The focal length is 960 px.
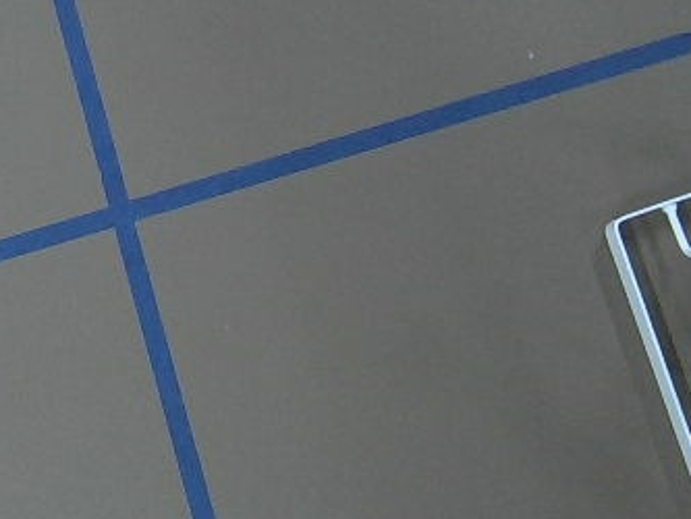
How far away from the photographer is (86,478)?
432 millimetres

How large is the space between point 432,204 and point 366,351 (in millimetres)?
74

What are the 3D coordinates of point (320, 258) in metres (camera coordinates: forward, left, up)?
(0.445, 0.012, 0.000)

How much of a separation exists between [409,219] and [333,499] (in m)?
0.131

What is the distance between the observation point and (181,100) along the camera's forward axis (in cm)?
45.0

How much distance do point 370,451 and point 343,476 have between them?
16mm

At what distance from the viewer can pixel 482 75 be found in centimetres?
45.4

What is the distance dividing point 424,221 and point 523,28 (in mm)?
101

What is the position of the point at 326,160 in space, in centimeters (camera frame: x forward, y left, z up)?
(44.8, 0.9, 4.6)

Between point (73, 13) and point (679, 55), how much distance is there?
11.06 inches

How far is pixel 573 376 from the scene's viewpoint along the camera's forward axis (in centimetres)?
44.4

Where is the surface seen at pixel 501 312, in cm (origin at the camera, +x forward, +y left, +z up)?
(44.6, -6.9, -2.4)

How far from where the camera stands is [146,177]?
1.452ft

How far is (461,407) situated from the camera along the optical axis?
0.441 metres

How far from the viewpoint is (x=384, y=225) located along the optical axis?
1.470 feet

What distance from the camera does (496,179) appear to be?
0.451 metres

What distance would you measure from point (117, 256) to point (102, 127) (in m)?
0.062

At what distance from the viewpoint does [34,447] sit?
1.420 feet
